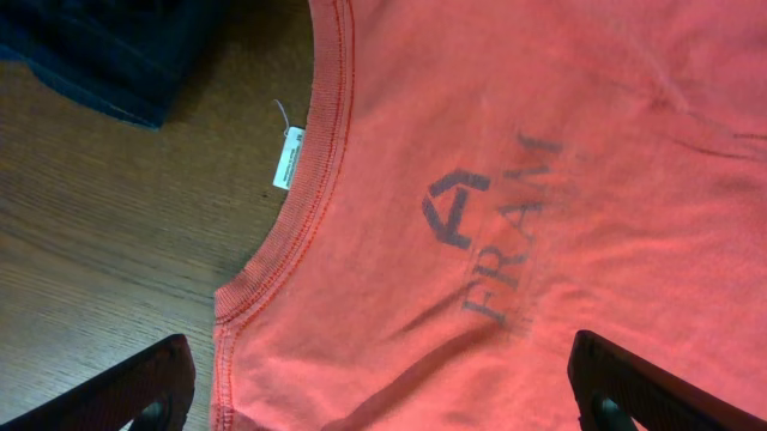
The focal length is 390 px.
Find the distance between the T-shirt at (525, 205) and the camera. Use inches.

7.6 inches.

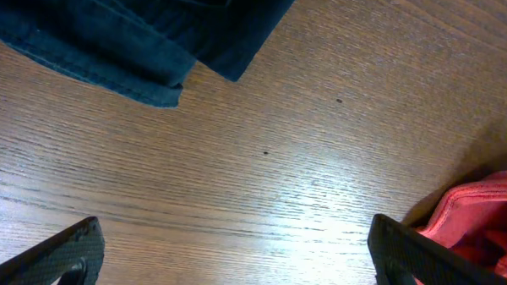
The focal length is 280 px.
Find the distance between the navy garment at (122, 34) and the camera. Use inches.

3.9 inches.

